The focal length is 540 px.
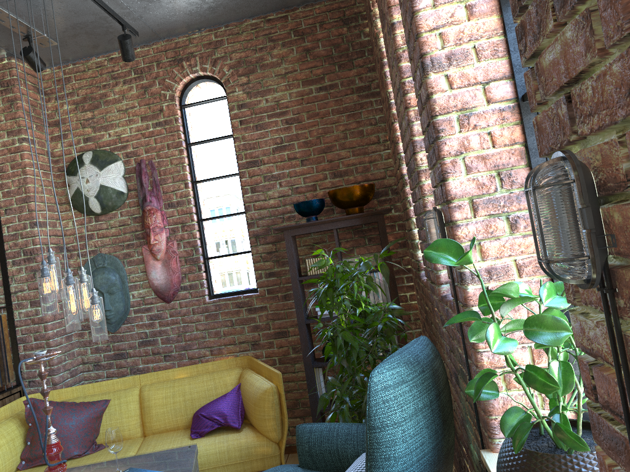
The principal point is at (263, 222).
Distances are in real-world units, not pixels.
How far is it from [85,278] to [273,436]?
153 centimetres

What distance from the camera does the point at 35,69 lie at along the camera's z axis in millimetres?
3620

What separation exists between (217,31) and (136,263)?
1937mm

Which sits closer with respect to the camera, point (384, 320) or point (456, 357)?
point (456, 357)

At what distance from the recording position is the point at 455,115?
165cm

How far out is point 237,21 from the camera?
4196 millimetres

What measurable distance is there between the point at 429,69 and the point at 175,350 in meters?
3.19

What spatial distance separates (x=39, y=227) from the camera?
414cm

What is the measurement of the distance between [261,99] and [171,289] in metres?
1.62

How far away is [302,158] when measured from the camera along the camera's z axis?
13.4 feet

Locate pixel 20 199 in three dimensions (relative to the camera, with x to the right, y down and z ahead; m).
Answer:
(-1.85, -0.17, 4.12)

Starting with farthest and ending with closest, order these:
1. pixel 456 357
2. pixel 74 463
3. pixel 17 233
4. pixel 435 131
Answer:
pixel 17 233 → pixel 74 463 → pixel 456 357 → pixel 435 131

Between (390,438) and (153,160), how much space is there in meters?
3.15

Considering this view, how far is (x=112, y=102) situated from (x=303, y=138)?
62.8 inches

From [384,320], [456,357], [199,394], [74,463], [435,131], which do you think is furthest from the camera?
[199,394]

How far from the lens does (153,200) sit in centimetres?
419

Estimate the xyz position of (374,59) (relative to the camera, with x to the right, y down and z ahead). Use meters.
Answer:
(0.80, -1.19, 3.95)

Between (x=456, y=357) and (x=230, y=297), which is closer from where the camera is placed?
(x=456, y=357)

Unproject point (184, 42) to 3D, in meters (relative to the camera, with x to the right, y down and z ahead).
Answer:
(-0.63, -1.42, 4.28)

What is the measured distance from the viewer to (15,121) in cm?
415

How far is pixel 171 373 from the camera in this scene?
4.06 metres

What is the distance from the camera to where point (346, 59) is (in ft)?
13.2

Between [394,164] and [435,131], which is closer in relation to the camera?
[435,131]
